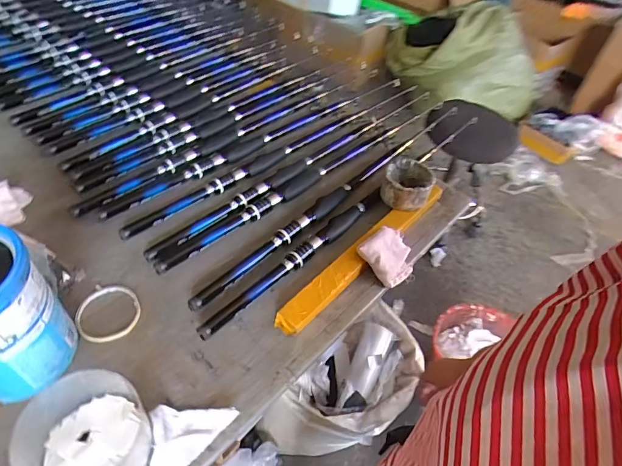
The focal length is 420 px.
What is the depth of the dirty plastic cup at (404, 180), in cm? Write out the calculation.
Endpoints: (381, 183), (435, 183)
Actual span ≈ 9.5 cm
Span in the image = 435 - 381 = 54 px
Depth = focal length · actual span / span in the image = 420 · 9.5 / 54 = 73.9 cm
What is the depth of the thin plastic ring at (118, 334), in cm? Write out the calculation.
Endpoints: (74, 314), (140, 314)
Actual span ≈ 9.0 cm
Span in the image = 140 - 74 = 66 px
Depth = focal length · actual span / span in the image = 420 · 9.0 / 66 = 57.3 cm
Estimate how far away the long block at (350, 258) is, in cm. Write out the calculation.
Endpoints: (281, 330), (435, 185)
Actual span ≈ 33.1 cm
Span in the image = √((435 - 281)² + (330 - 185)²) = 212 px
Depth = focal length · actual span / span in the image = 420 · 33.1 / 212 = 65.6 cm
